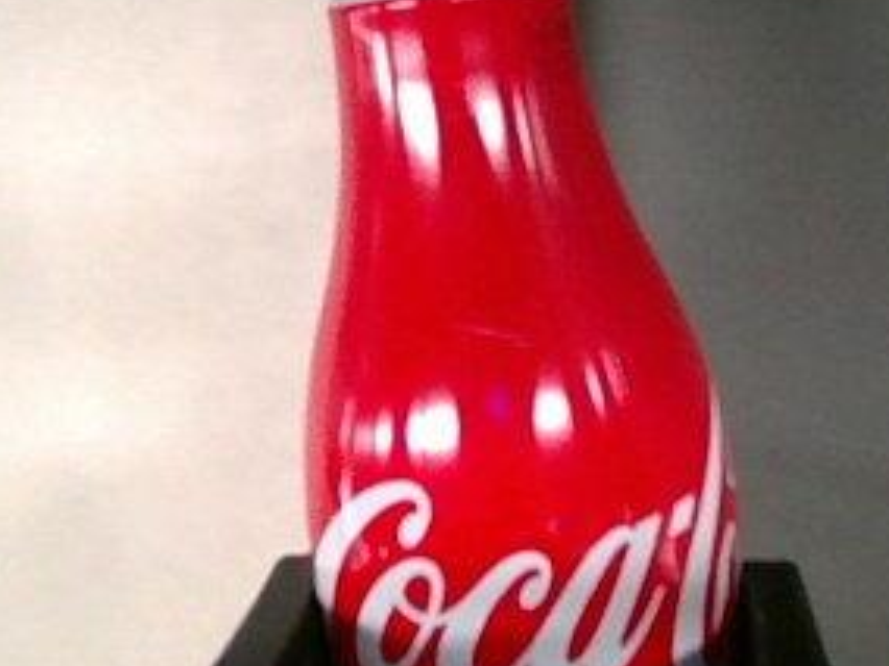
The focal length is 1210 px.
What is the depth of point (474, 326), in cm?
12.6
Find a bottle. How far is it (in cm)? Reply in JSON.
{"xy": [518, 461], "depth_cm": 12.4}
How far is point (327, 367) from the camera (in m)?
0.134
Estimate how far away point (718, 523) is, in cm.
13.5
